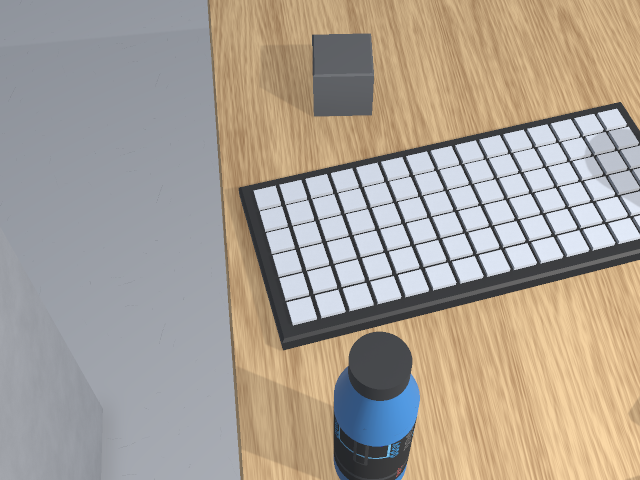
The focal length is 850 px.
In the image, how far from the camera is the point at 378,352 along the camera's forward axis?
0.399 meters

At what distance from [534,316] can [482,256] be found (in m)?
0.052

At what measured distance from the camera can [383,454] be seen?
439 mm

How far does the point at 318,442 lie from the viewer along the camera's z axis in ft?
1.684

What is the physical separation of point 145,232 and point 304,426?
126.0 cm

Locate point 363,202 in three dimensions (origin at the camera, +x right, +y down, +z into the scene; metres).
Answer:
(0.030, -0.026, 0.594)

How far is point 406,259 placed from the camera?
0.566 m

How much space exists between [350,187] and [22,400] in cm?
64.8

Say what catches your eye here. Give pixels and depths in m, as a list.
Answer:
- bottle [375,409]: 0.406 m
- block [342,74]: 0.625 m

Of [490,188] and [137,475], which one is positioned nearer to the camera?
[490,188]

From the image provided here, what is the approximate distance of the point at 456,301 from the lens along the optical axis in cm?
55.7

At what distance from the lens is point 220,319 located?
63.30 inches

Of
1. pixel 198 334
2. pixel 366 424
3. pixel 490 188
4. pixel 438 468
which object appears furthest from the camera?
pixel 198 334

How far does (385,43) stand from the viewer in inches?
27.86

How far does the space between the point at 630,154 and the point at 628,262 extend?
8.6 cm

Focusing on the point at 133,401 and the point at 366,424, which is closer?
the point at 366,424

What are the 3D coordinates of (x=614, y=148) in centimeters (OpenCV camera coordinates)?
(21.5, -6.7, 61.9)

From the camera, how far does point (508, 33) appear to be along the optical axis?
713mm
